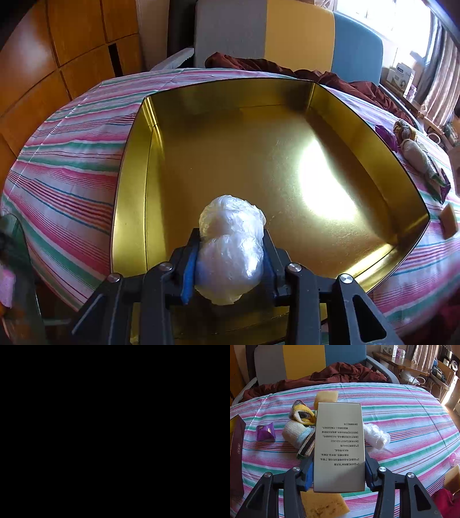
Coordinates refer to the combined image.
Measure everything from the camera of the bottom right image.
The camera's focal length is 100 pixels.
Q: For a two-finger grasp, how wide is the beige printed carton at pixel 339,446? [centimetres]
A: Approximately 4.8 centimetres
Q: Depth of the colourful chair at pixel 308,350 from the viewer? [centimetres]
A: Approximately 66.1 centimetres
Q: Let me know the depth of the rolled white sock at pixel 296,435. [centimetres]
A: Approximately 19.4 centimetres
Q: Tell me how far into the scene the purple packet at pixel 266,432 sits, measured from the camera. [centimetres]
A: Approximately 20.8 centimetres
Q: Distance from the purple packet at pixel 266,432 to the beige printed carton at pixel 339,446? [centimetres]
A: Approximately 22.1 centimetres
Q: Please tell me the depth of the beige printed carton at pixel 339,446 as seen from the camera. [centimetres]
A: Approximately 9.3 centimetres
